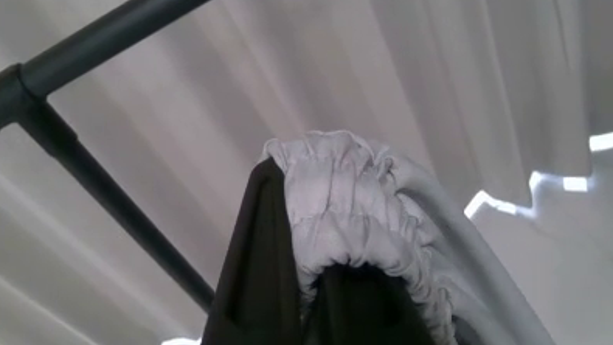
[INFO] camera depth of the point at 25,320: 125.9 centimeters
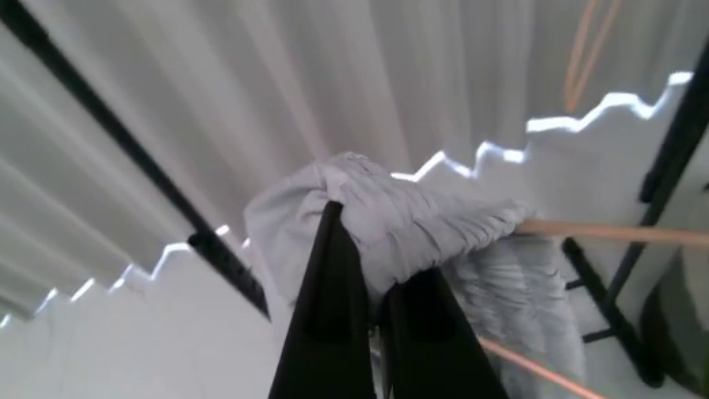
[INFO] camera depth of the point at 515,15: 115.7 centimeters
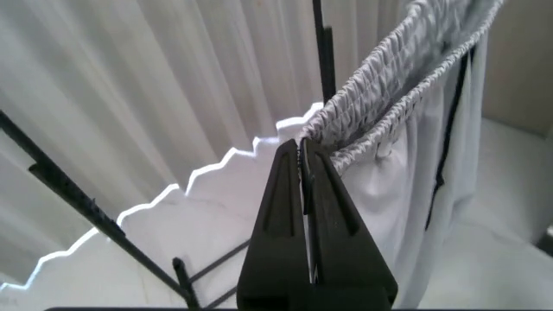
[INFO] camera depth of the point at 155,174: 140.9 centimeters
